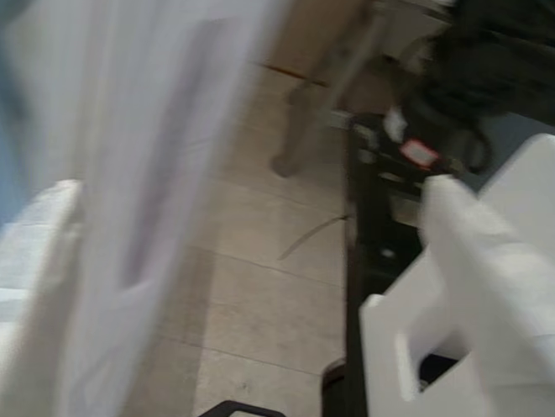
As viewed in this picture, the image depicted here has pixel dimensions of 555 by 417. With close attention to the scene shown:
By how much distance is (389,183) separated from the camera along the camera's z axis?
66.8 centimetres

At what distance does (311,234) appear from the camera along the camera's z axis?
5.537 feet

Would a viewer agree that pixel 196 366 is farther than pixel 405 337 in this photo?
Yes

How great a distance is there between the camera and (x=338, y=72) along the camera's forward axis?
66.83 inches

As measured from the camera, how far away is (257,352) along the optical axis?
53.09 inches

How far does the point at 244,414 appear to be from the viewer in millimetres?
1104

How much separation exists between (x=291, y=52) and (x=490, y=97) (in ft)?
4.902

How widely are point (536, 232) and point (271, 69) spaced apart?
1834 millimetres

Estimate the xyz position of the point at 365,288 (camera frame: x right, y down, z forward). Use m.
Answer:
(0.084, 0.079, 0.551)

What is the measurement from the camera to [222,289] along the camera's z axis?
4.656 ft

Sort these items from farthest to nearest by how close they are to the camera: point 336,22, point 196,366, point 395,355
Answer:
1. point 336,22
2. point 196,366
3. point 395,355

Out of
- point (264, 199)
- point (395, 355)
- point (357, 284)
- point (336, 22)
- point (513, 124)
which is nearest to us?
point (395, 355)

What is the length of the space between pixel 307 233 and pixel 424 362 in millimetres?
1208

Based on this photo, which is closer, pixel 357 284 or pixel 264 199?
pixel 357 284

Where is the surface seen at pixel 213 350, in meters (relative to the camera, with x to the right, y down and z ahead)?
(-0.158, 0.341, 1.302)

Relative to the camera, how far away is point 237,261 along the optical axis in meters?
1.500

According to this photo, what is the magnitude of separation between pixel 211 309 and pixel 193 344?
4.38 inches

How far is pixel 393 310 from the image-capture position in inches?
18.55

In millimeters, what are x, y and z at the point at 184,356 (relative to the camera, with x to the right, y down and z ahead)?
(-222, 347, 1255)

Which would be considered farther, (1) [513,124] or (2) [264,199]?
(2) [264,199]

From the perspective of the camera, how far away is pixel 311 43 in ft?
6.450

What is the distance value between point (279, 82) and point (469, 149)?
1543 millimetres

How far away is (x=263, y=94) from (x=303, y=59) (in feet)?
0.626
